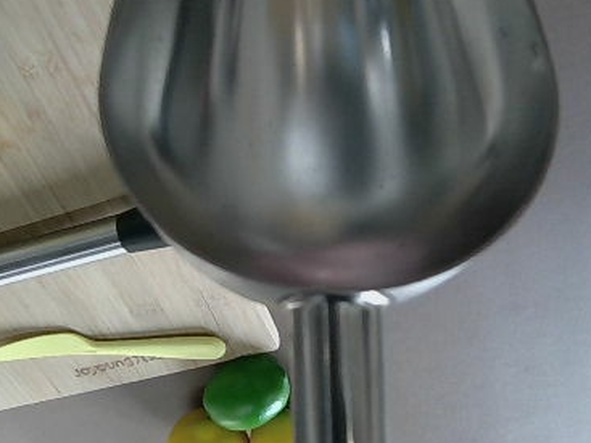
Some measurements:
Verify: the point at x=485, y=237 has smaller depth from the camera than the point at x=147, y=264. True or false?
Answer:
true
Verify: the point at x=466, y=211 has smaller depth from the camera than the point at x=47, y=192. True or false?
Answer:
true
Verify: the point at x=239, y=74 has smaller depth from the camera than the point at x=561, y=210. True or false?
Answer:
true
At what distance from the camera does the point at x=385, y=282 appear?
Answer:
13.1 centimeters
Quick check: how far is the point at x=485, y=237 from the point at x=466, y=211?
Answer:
0.7 centimeters
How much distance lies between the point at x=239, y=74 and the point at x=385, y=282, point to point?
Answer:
4.7 centimeters
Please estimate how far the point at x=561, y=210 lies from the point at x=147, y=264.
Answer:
27.1 centimeters
